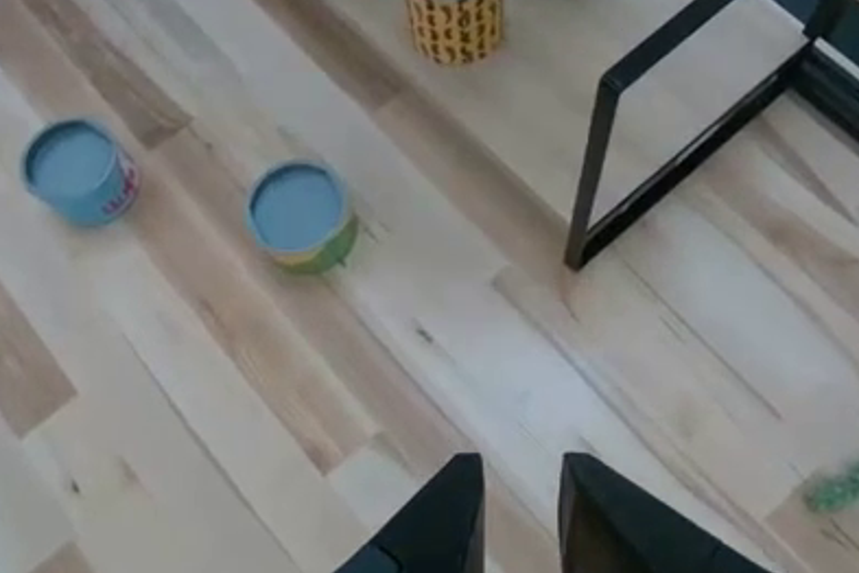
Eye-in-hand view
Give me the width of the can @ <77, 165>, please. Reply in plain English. About 7.7 cm.
